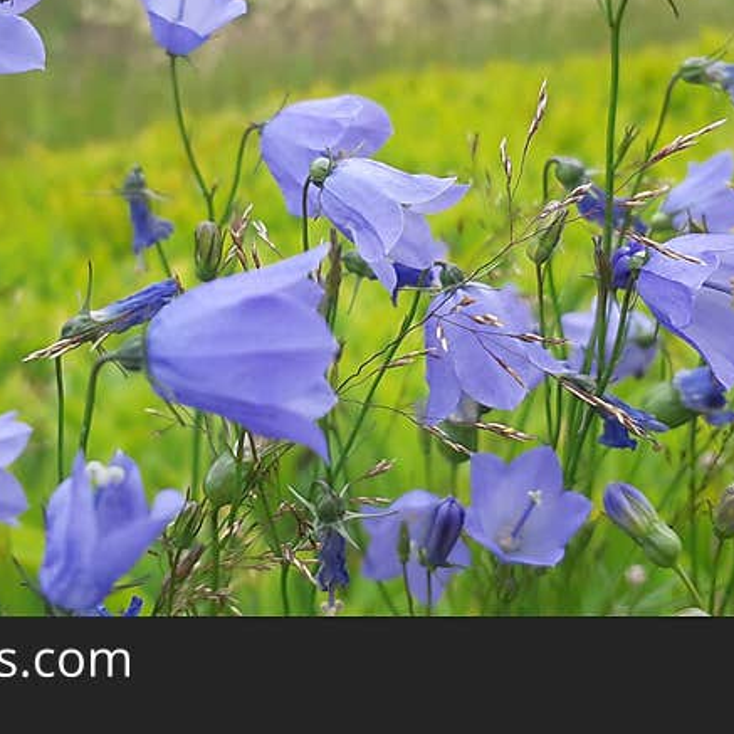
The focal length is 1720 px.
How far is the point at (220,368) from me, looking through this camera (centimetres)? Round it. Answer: 20
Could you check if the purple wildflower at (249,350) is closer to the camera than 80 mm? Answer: No.
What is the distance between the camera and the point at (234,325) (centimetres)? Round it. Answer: 21
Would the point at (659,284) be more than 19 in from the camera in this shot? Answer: No.
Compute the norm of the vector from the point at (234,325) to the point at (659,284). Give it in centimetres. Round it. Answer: 7
